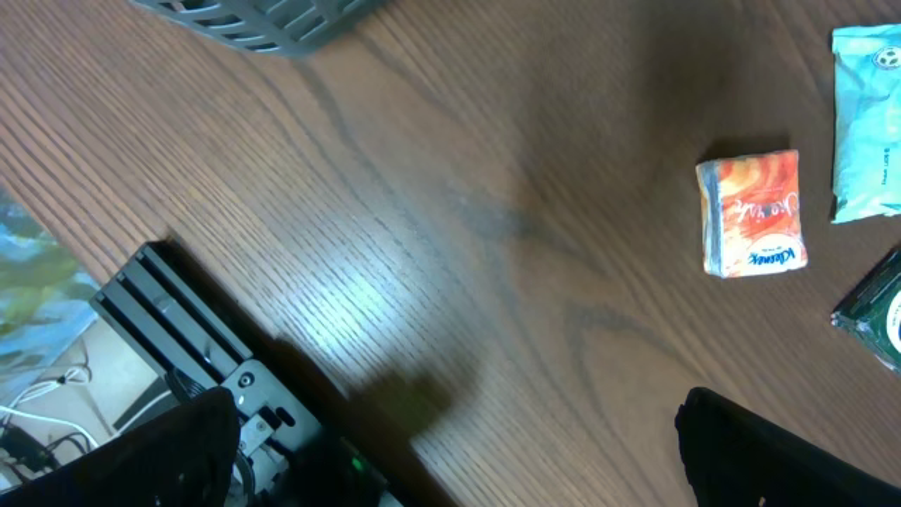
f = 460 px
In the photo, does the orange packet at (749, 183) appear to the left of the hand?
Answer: no
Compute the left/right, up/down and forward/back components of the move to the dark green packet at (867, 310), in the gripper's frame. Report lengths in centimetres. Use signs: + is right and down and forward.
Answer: [+26.3, +8.6, +17.2]
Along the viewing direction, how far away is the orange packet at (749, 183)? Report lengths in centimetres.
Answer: 26.9
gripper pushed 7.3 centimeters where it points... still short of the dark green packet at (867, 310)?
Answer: yes
